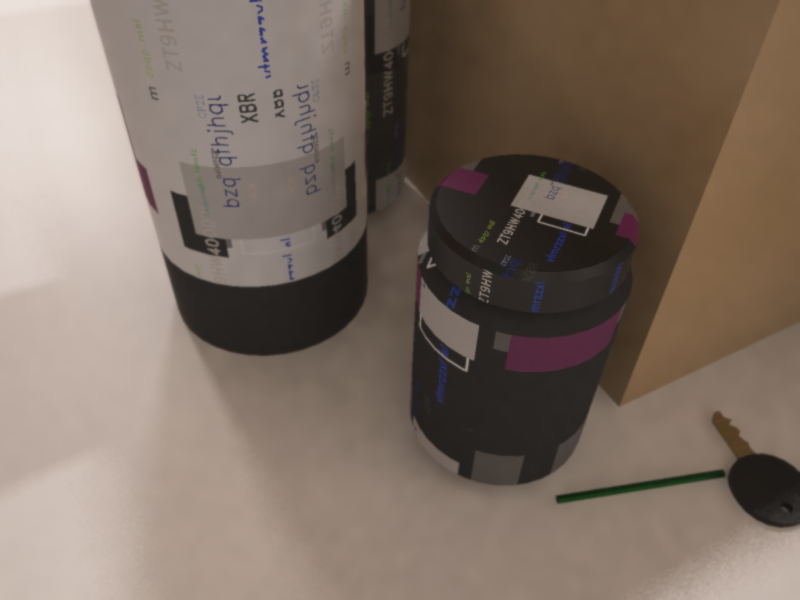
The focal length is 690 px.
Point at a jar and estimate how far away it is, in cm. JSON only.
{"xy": [516, 313], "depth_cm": 18.9}
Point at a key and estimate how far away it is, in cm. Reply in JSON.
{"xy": [761, 480], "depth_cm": 24.9}
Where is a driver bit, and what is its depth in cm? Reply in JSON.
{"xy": [640, 486], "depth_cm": 24.6}
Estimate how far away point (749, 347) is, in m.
0.30
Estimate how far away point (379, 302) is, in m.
0.32
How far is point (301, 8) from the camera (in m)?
0.20
